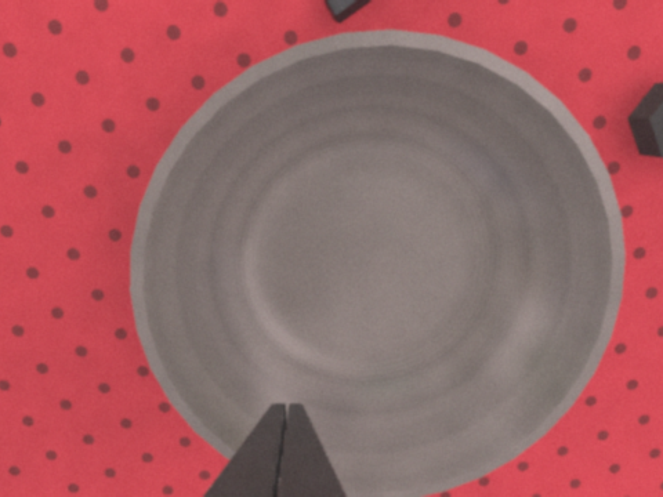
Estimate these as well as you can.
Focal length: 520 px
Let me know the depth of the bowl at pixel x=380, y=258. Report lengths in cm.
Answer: 14.9
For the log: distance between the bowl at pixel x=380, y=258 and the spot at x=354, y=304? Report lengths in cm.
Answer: 1.5
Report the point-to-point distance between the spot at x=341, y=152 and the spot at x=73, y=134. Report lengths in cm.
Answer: 7.3
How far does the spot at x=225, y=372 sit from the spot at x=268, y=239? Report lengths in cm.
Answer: 3.8
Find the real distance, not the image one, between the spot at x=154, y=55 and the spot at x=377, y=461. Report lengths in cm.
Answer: 12.4
